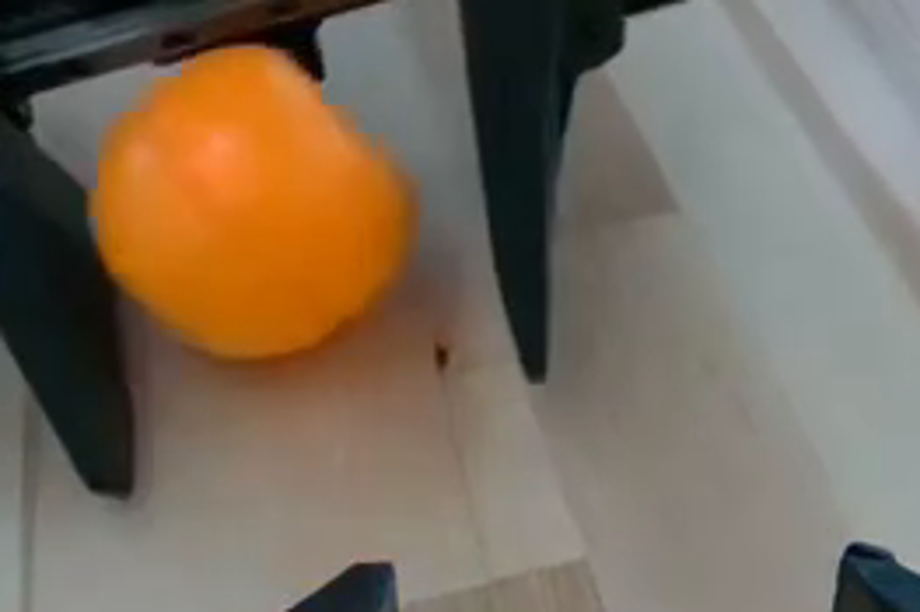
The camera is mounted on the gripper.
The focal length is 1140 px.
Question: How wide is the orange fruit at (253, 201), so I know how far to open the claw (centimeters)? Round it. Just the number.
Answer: 5

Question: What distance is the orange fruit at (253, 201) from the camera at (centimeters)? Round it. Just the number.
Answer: 18

